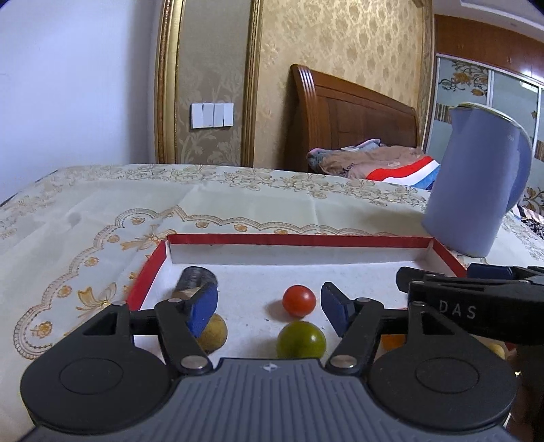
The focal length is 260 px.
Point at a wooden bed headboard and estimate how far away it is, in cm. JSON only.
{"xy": [339, 112], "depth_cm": 124.9}
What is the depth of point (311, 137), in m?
1.11
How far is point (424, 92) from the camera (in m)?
2.20
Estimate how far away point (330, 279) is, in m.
0.25
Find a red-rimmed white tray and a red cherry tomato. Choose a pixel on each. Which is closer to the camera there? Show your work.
Red-rimmed white tray: at (254, 269), depth: about 25.8 cm
Red cherry tomato: at (299, 301), depth: about 20.1 cm
Depths: 20.1 < 25.8
Answer: red cherry tomato
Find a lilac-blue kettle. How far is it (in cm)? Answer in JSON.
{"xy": [482, 177], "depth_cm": 27.6}
